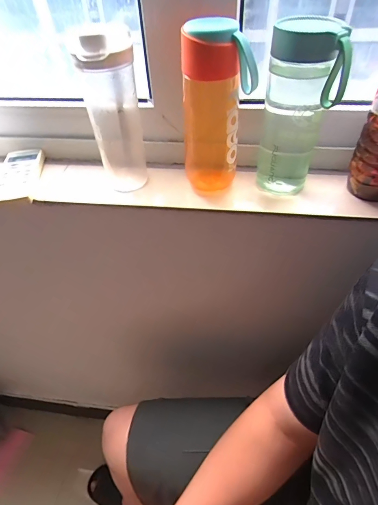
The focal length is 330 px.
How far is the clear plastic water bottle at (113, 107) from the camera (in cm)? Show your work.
Edges: (92, 24), (141, 188)
Real span ≈ 22.0 cm
Span in pixels = √((141 - 92)² + (188 - 24)²) = 171 px
Depth = focal length · real span / span in pixels = 330 · 22.0 / 171 = 42.5 cm
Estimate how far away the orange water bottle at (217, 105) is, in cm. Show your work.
Edges: (217, 16), (225, 190)
Real span ≈ 21.5 cm
Span in pixels = √((225 - 217)² + (190 - 16)²) = 174 px
Depth = focal length · real span / span in pixels = 330 · 21.5 / 174 = 40.8 cm
